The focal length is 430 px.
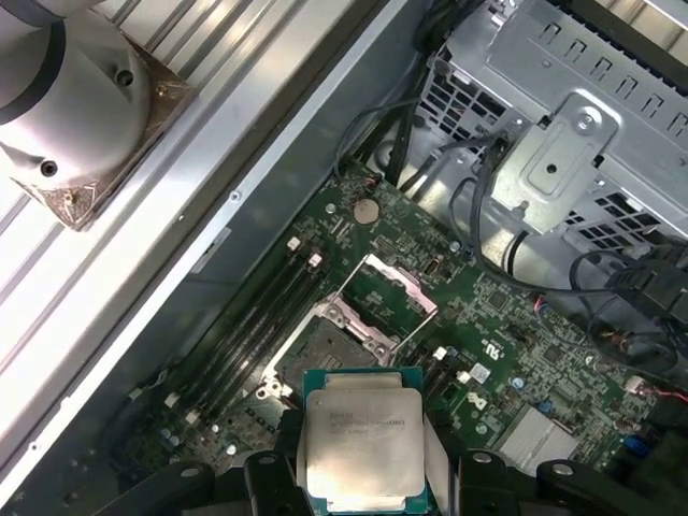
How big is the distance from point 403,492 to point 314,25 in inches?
14.43

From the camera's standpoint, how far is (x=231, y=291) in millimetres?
324

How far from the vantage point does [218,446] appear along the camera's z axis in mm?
325

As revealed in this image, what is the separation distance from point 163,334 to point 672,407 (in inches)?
14.25

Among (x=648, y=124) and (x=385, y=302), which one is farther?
(x=385, y=302)

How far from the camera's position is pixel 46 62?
265 mm

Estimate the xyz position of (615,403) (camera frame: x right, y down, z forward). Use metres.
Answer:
(0.209, 0.107, 0.322)

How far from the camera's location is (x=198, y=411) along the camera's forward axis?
314 mm

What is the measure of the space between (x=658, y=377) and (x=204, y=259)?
34.1 centimetres

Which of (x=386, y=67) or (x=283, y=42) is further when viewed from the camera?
(x=283, y=42)

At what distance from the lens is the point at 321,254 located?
33.4 cm

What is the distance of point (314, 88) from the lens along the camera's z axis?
0.624ft

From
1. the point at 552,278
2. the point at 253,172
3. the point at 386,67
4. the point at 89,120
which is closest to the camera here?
the point at 253,172

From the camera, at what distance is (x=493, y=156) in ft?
0.885

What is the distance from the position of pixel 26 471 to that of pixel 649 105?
0.379 metres

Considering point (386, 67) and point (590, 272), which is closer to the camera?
point (386, 67)

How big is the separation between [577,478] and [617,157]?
0.723 ft

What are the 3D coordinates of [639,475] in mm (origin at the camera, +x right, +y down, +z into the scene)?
(207, 148, 293)

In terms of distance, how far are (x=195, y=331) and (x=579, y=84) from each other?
311 millimetres

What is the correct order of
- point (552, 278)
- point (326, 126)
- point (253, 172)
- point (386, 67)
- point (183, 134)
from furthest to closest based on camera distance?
point (183, 134)
point (552, 278)
point (386, 67)
point (326, 126)
point (253, 172)

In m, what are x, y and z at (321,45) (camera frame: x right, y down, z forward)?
(-0.009, -0.097, 0.190)

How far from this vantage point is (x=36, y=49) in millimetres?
256

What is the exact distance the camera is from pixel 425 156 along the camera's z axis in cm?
35.6
